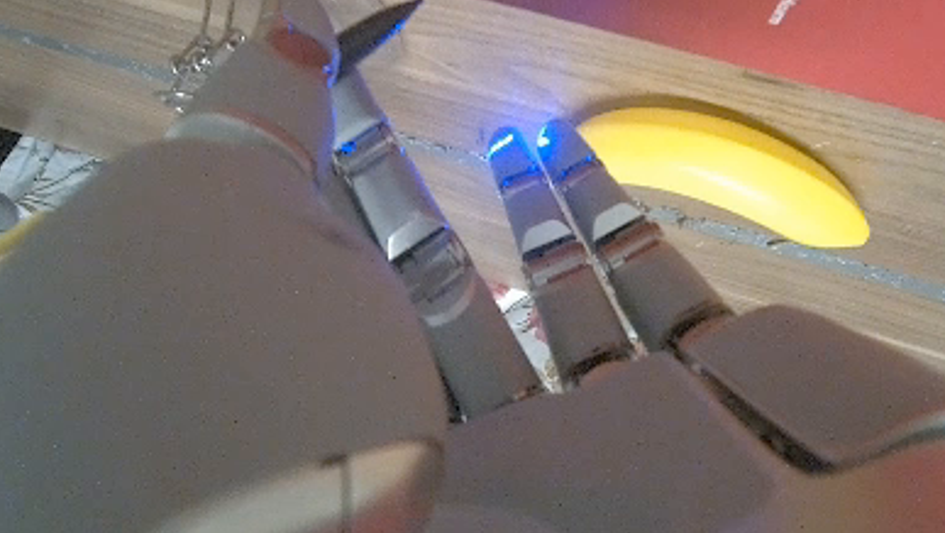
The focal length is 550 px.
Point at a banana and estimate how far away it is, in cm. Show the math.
Position in the image: (684, 152)
Edges: (584, 120), (864, 215)
Apparent size = √((864 − 584)² + (215 − 120)²) = 296 px
Physical size ≈ 14.0 cm
Depth = focal length × physical size / apparent size = 550 × 14.0 / 296 = 26.0 cm
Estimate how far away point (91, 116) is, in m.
0.536
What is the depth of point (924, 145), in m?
0.233
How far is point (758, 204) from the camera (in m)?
0.257
